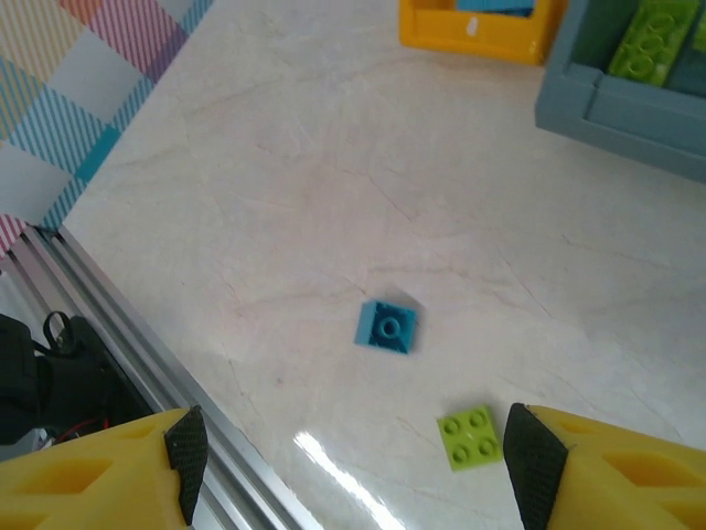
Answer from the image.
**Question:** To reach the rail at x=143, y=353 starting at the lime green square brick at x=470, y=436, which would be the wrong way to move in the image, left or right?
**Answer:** right

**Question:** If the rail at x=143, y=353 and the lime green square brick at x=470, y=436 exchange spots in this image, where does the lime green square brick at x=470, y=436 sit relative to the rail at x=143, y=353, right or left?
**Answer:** left

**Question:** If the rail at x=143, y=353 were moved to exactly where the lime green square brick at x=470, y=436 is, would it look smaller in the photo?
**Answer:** no

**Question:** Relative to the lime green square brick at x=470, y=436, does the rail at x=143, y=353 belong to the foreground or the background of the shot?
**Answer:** the background

